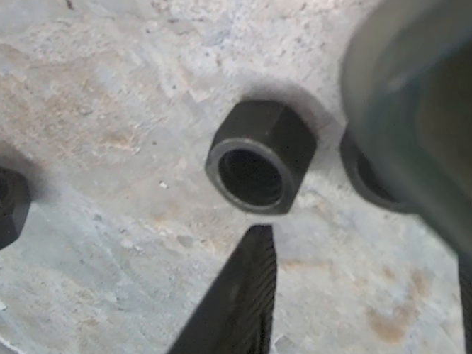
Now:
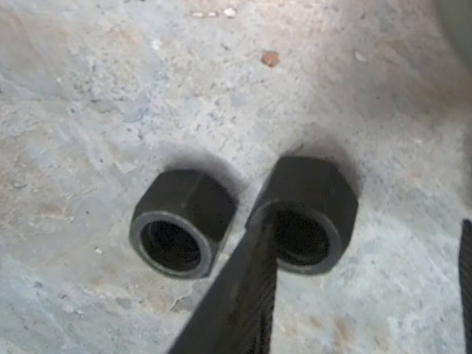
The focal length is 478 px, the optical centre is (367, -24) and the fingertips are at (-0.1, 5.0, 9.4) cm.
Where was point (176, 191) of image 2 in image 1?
[258, 119]
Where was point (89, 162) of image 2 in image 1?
[161, 89]
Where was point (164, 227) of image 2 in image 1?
[244, 156]
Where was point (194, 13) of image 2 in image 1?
out of view
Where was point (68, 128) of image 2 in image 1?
[141, 50]
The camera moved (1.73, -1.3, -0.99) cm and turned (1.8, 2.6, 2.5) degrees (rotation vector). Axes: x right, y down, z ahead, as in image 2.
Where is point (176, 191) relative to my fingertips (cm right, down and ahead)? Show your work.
Same point in image 1: (258, 119)
Lens distortion: small
Without the rotation = (258, 119) rotated by (-1.8, -2.6, -2.5) degrees = (241, 142)
Shift in x = 241 − 176 = 65 px
Pixels from centre = 241 − 367 = -126 px
Depth = (focal length × move right − pixels from centre × move ahead) / shift = (478 × 1.73 − (-126) × (-0.99)) / 65 = (826.94 − 124.74) / 65 = 702.2 / 65 = 10.8 cm
Right of the camera ≈ -4.3 cm
Down from the camera ≈ 4.5 cm
From the fingertips = (right, down, depth) − fingertips = (-4.3, 4.5, 10.8) − (-0.1, 5.0, 9.4) = (-4.2, -0.5, 1.4) cm
Between the fingers? no
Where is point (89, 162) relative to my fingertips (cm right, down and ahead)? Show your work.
Same point in image 1: (161, 89)
Lens distortion: small
Without the rotation = (161, 89) rotated by (-1.8, -2.6, -2.5) degrees = (139, 117)
Shift in x = 139 − 89 = 50 px
Pixels from centre = 139 − 367 = -228 px
Depth = (focal length × move right − pixels from centre × move ahead) / shift = (478 × 1.73 − (-228) × (-0.99)) / 50 = (826.94 − 225.72) / 50 = 601.22 / 50 = 12.0 cm
Right of the camera ≈ -7.0 cm
Down from the camera ≈ 4.3 cm
From the fingertips = (right, down, depth) − fingertips = (-7.0, 4.3, 12.0) − (-0.1, 5.0, 9.4) = (-6.9, -0.7, 2.6) cm
Between the fingers? no
